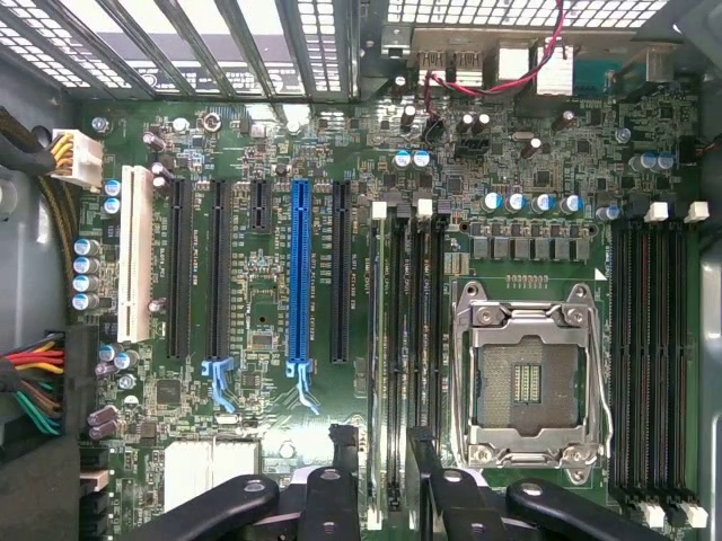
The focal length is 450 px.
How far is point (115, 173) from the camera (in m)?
0.227
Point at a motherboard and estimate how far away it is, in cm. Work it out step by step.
Pixel: (469, 269)
Endpoints: (79, 309), (697, 309)
Span in pixels = 697 − 79 = 618 px
True span ≈ 31.9 cm
Distance = focal length × true span / span in pixels = 450 × 31.9 / 618 = 23.2 cm
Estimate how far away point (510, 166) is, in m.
0.229
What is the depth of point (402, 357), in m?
0.225
